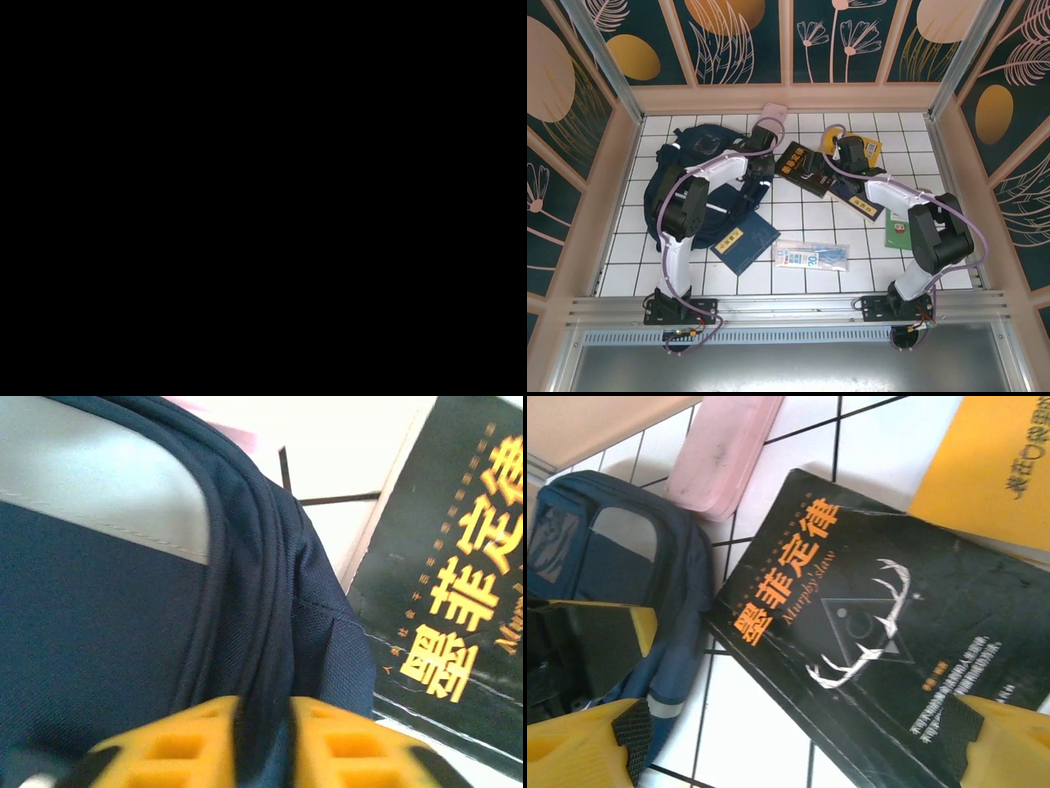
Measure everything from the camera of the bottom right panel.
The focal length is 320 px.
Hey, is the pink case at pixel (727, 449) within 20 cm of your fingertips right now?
no
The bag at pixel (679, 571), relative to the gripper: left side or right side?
left
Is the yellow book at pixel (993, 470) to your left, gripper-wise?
no
